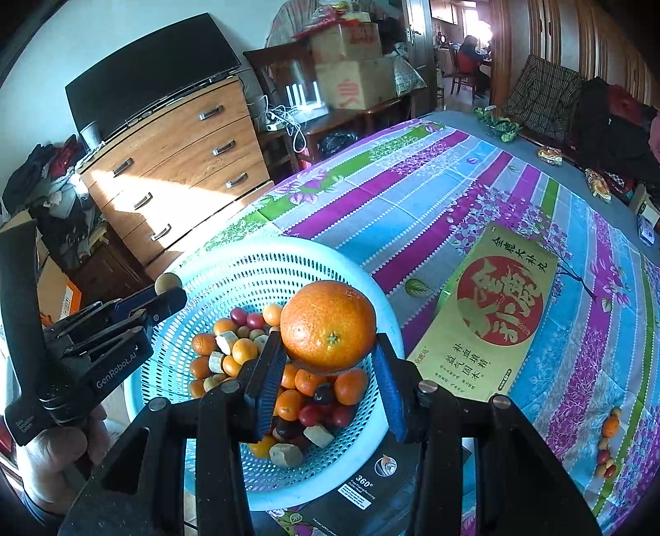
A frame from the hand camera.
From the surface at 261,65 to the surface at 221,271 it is 141.8 cm.
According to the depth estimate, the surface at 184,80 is 76.1 cm from the camera.
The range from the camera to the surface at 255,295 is 40.1 cm.
